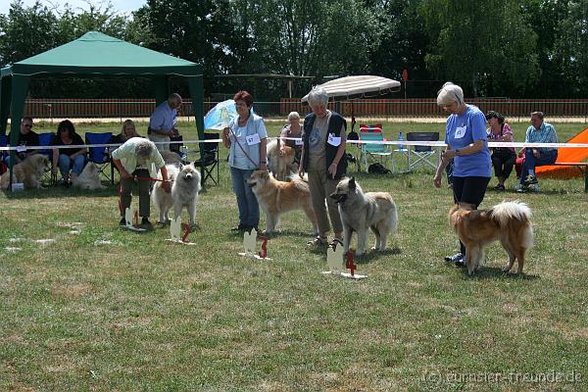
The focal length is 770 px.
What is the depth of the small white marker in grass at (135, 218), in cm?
871.1
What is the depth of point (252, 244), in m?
6.934
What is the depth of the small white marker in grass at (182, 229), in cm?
773.4
